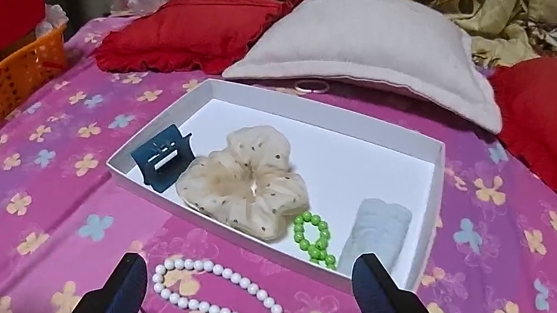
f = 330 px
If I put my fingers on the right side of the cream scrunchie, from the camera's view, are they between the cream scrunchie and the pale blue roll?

yes

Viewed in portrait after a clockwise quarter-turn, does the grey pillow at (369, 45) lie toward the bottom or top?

bottom

